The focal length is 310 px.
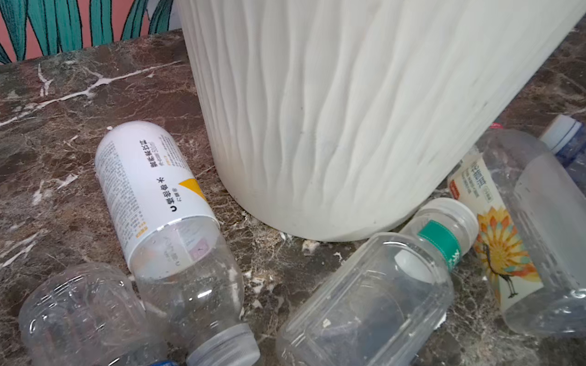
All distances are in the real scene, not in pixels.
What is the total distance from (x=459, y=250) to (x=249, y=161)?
0.15 metres

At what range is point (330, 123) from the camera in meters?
0.16

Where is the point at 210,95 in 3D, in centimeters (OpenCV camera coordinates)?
(-5.4, -5.2, 19.7)

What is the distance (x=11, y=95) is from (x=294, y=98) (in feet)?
1.27

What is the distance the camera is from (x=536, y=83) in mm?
428

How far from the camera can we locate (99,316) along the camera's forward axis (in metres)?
0.15

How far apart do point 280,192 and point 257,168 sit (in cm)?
2.3

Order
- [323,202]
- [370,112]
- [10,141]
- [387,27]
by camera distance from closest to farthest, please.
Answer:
[387,27]
[370,112]
[323,202]
[10,141]

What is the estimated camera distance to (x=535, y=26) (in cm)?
14.0

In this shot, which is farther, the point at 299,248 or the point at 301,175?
the point at 299,248

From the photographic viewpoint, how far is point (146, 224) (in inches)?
7.16

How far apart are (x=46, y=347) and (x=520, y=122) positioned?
0.47 meters

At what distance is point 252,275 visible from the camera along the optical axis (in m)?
0.24

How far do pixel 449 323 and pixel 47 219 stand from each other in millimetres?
333

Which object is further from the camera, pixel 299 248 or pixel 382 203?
pixel 299 248

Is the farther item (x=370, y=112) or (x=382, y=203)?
(x=382, y=203)

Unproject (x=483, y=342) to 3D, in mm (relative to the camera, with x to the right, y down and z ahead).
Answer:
(131, 105, 228)

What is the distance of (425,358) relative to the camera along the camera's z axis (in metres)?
0.22

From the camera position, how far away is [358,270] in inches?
7.59

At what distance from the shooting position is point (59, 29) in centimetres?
41.2

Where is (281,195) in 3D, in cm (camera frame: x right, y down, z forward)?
(-1.0, 0.9, 22.3)

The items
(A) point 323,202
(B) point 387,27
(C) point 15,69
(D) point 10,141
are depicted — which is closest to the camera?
(B) point 387,27

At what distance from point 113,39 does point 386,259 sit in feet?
1.60
